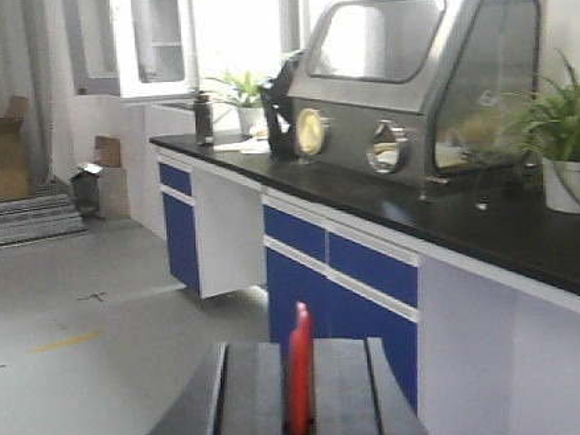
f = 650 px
Q1. is the surface at (517, 386) closer than 3 feet to the camera
A1. nope

Q2. Out of the surface at (259, 429) and the surface at (246, 139), which one is the farther away?
A2. the surface at (246, 139)

Q3. the surface at (82, 225) further from lens than the surface at (481, 97)
A3. yep

